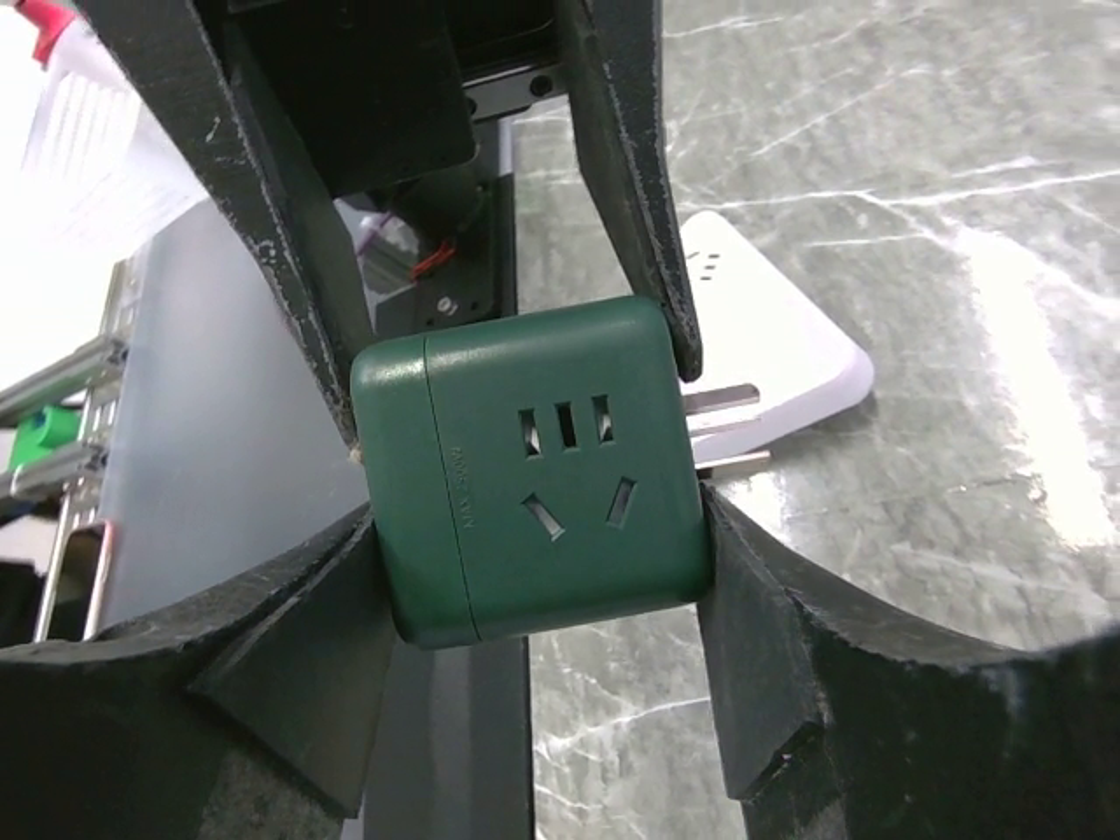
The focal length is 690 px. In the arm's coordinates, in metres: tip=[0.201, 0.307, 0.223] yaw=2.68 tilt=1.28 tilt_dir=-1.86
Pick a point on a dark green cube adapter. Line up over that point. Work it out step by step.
Dark green cube adapter: at (534, 494)
Spot straight below the gripper: (548, 501)
Gap right in the picture ~ 0.014 m, after correcting for the viewing angle (in raw pixels, the point is left of the landing spot)
Gap up in the picture ~ -0.006 m
Picture right, in the arm's axes = (cos(yaw), sin(yaw)) = (cos(2.68), sin(2.68)) = (-0.895, 0.445)
Picture up, in the arm's axes = (-sin(yaw), cos(yaw)) = (-0.445, -0.895)
Move = gap right * picture right + gap up * picture up = 0.014 * (-0.895, 0.445) + (-0.006) * (-0.445, -0.895) = (-0.010, 0.012) m
New position = tip + move = (0.201, 0.307) + (-0.010, 0.012) = (0.191, 0.319) m
Distance to move = sqrt((-0.010)**2 + 0.012**2) = 0.016 m
Lined up already (within 0.02 m)? 0.016 < 0.02, so yes
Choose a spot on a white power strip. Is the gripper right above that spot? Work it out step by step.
White power strip: at (783, 368)
Spot straight below the gripper: (548, 501)
Gap right in the picture ~ 0.017 m
Gap up in the picture ~ 0.093 m
Picture right, in the arm's axes = (cos(yaw), sin(yaw)) = (cos(2.68), sin(2.68)) = (-0.895, 0.445)
Picture up, in the arm's axes = (-sin(yaw), cos(yaw)) = (-0.445, -0.895)
Move = gap right * picture right + gap up * picture up = 0.017 * (-0.895, 0.445) + 0.093 * (-0.445, -0.895) = (-0.057, -0.076) m
New position = tip + move = (0.201, 0.307) + (-0.057, -0.076) = (0.144, 0.231) m
Distance to move = sqrt((-0.057)**2 + (-0.076)**2) = 0.095 m
Lined up (within 0.02 m)? 0.095 >= 0.02, so no
